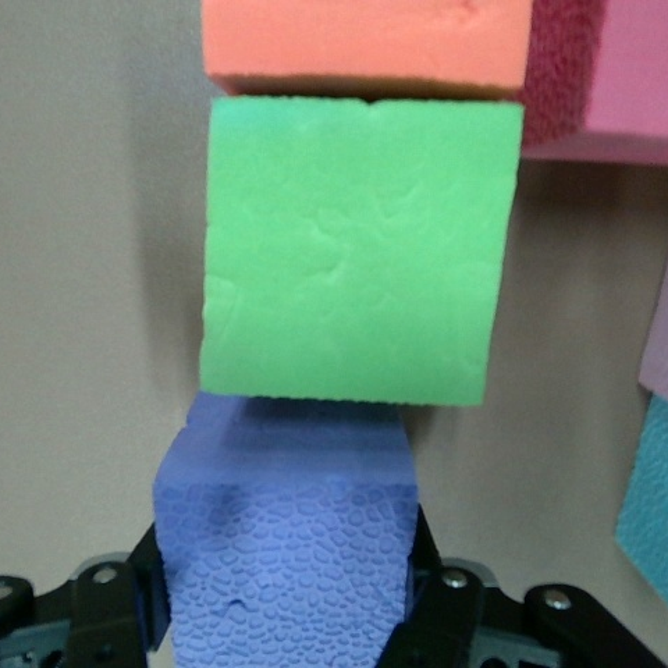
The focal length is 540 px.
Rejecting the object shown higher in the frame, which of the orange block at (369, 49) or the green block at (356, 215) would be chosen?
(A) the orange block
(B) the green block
B
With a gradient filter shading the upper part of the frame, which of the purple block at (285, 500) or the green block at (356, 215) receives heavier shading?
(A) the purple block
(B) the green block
B
